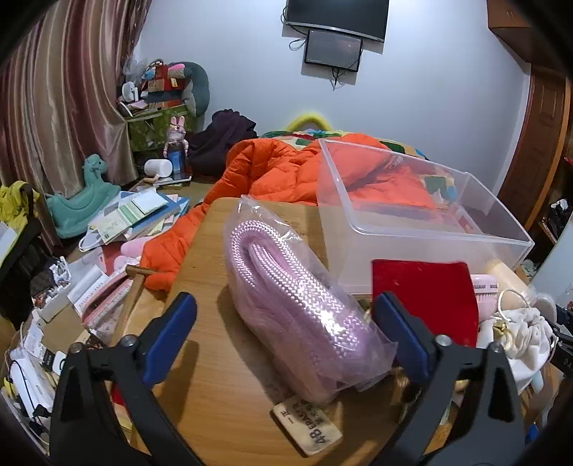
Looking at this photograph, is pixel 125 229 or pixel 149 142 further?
pixel 149 142

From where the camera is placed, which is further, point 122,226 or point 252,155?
point 122,226

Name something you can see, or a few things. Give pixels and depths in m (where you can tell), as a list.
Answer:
- eraser block [307, 426]
- orange jacket [279, 169]: 0.379 m
- wooden table [215, 386]: 0.108 m
- empty clear plastic bin [412, 207]
- pink comb [483, 290]
- clear bag [297, 304]

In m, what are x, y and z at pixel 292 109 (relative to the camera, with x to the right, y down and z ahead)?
(0.047, -0.962, 1.548)

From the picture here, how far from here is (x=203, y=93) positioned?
138.2cm

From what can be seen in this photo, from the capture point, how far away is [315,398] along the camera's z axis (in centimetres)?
8.9

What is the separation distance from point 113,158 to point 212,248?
5.731 feet

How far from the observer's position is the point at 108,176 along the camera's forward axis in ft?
4.140

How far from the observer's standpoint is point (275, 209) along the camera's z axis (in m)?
0.247

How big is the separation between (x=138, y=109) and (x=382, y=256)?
1.827 meters

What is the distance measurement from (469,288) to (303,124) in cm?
173.5

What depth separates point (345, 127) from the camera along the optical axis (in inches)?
62.78

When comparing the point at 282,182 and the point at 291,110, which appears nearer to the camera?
the point at 282,182

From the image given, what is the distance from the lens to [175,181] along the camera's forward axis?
0.826 m

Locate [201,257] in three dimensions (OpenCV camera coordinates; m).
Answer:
(-0.077, 0.023, 0.186)

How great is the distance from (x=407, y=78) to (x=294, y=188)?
1.743 metres

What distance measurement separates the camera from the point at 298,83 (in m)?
1.409

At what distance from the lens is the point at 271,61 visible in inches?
51.41
